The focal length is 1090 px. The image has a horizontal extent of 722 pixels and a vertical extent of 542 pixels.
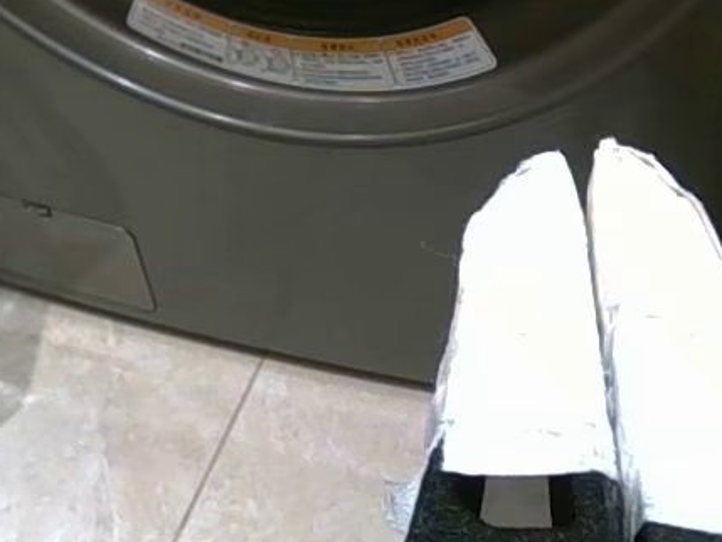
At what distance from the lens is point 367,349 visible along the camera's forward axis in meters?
0.92

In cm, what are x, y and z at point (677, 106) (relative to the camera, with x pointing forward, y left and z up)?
(61.3, -18.4, 9.6)

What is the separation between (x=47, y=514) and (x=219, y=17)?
0.43 metres

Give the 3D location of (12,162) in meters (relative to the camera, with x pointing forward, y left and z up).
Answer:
(0.859, 0.264, 0.084)

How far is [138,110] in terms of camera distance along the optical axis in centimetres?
75.4

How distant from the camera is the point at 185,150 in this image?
773 millimetres

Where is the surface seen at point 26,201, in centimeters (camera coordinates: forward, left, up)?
(89.8, 26.5, 5.7)

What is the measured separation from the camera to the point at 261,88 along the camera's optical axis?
28.26 inches

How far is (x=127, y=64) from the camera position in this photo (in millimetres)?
735

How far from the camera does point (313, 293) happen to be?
868 mm

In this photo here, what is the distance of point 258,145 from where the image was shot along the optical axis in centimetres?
74.3

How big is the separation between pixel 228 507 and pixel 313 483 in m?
0.07

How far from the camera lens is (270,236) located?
2.706 ft

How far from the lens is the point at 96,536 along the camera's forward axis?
0.89m
